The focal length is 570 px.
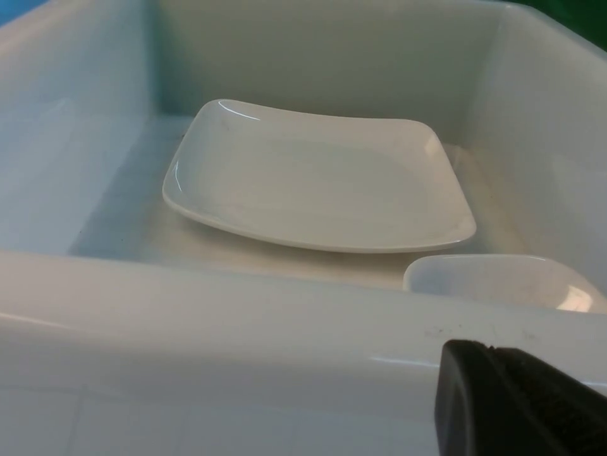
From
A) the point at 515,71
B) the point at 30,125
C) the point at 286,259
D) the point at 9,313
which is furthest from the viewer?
the point at 515,71

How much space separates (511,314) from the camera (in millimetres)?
129

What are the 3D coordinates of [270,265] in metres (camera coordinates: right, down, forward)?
(-0.022, 0.025, 0.378)

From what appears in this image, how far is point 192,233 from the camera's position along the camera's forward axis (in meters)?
0.40

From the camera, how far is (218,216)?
1.343 feet

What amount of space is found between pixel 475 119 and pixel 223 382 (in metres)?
0.49

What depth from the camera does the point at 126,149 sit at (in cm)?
47.4

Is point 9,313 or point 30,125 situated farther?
point 30,125

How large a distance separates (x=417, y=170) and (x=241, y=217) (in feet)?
0.57

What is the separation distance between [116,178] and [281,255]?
0.507 feet

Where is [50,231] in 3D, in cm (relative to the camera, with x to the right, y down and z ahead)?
(-15.5, 0.2, 34.3)

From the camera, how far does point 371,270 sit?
0.39 metres

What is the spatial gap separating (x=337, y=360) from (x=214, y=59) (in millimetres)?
472

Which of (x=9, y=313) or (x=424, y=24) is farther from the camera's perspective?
(x=424, y=24)

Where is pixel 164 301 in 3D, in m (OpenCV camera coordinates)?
(-0.031, 0.016, 0.124)

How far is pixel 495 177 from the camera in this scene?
49.9 cm

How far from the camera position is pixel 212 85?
0.56 m

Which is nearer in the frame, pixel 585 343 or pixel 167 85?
pixel 585 343

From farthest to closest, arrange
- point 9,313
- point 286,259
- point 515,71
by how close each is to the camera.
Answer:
1. point 515,71
2. point 286,259
3. point 9,313

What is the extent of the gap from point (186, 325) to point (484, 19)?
493 mm

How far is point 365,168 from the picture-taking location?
1.633 feet

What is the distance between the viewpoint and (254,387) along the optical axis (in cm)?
12.3

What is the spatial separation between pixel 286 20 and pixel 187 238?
247 mm
